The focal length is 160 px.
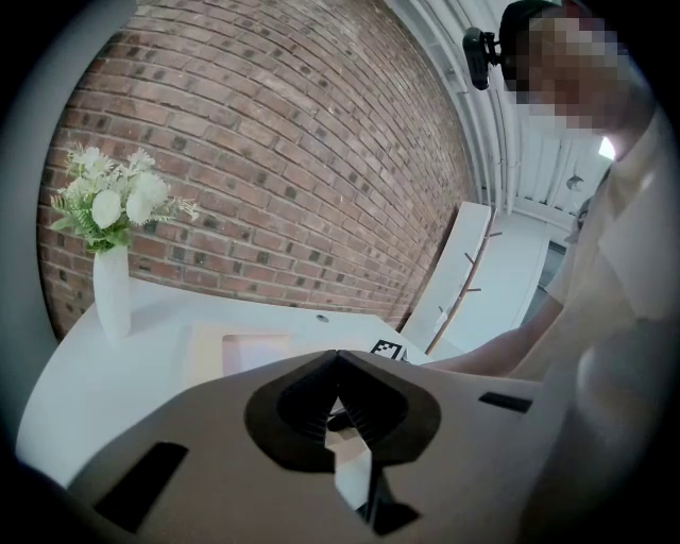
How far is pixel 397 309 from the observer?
1.313 meters

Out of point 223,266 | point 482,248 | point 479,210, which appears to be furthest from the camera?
point 479,210

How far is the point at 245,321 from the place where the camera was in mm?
439

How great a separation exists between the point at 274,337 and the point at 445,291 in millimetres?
1354

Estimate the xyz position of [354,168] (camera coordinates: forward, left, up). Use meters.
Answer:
(0.590, -0.071, 0.425)

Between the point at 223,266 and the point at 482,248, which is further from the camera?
the point at 482,248

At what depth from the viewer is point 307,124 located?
0.424 meters

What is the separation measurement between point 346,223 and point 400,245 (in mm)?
465

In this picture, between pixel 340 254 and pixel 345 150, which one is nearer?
pixel 345 150

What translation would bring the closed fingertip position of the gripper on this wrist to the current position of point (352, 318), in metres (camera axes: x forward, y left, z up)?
(0.714, -0.071, -0.193)

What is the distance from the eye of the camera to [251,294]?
0.554 meters

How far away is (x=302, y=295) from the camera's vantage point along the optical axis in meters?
0.691

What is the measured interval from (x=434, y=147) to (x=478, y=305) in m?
1.399

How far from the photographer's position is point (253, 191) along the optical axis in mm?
431

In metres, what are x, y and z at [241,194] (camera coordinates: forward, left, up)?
(0.416, 0.288, 0.232)

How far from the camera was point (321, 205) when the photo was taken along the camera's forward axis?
579 millimetres

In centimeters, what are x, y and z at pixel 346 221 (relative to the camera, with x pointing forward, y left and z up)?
(67.5, -4.2, 21.8)

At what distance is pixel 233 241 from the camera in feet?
1.489

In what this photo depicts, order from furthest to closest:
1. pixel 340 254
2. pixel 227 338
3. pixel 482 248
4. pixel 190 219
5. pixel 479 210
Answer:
pixel 479 210 > pixel 482 248 > pixel 340 254 > pixel 190 219 > pixel 227 338

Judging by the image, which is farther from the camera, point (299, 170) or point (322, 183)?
point (322, 183)

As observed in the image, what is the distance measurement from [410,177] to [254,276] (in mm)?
947

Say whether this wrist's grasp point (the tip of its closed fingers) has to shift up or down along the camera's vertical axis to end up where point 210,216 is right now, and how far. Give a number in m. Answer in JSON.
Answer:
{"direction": "up", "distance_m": 0.217}

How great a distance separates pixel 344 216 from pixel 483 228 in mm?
1266

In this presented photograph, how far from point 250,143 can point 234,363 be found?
584 mm

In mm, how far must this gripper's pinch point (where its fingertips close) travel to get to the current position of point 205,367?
264

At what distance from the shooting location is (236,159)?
0.365 metres

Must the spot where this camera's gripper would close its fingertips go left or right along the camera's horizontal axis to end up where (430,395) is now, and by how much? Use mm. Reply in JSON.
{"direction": "right", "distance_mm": 26}
